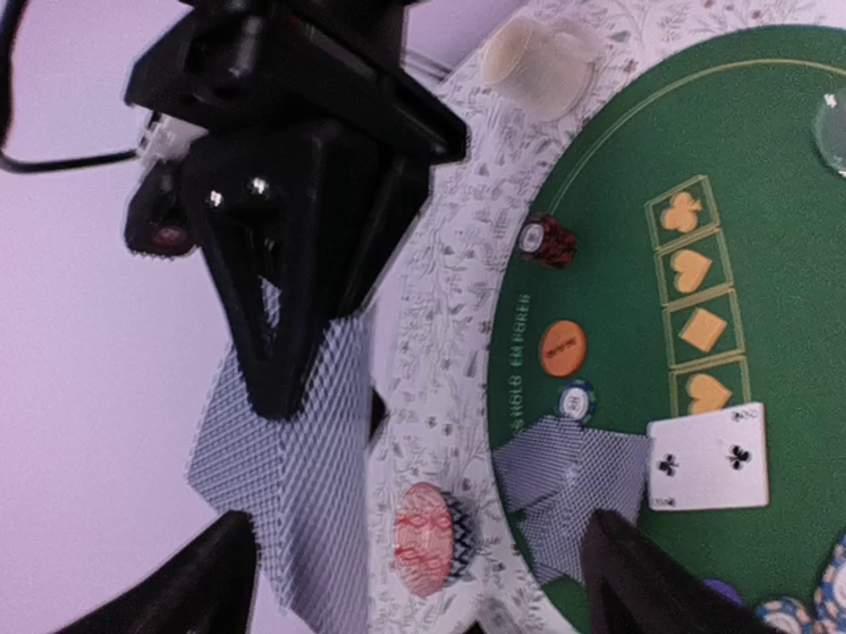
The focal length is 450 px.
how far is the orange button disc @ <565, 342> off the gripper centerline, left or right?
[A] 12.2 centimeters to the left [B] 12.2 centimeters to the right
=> [B]
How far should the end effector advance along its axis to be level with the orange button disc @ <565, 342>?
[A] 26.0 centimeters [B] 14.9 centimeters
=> [A]
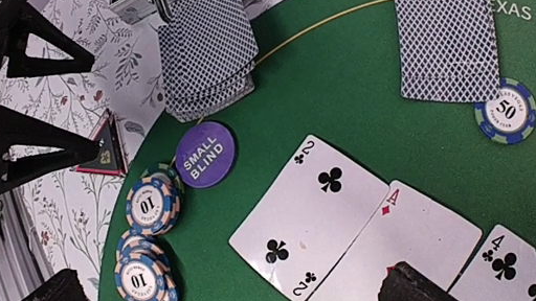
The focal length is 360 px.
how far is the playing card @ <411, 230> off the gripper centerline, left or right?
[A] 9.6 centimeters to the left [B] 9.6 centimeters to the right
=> [B]
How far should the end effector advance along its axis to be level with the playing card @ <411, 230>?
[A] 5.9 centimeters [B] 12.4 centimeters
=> [A]
